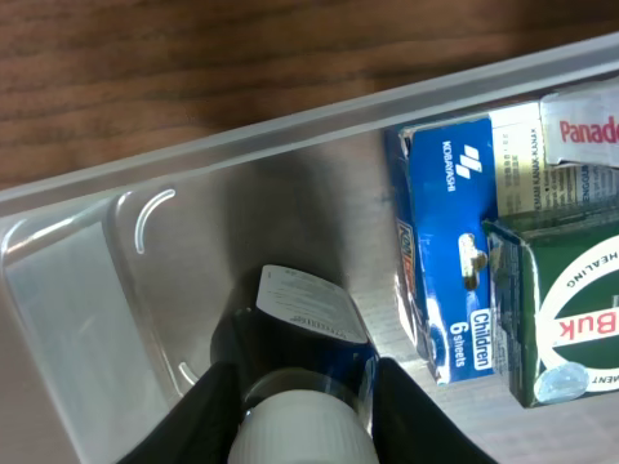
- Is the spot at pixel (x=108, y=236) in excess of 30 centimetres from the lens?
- no
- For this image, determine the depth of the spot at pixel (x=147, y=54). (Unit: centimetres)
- 15.6 centimetres
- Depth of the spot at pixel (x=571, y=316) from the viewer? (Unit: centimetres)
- 13.0 centimetres
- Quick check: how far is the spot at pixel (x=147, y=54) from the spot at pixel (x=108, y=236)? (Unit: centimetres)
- 7.5 centimetres
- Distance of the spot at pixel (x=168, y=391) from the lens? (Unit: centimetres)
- 19.3 centimetres
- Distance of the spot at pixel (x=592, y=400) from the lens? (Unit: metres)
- 0.208 metres
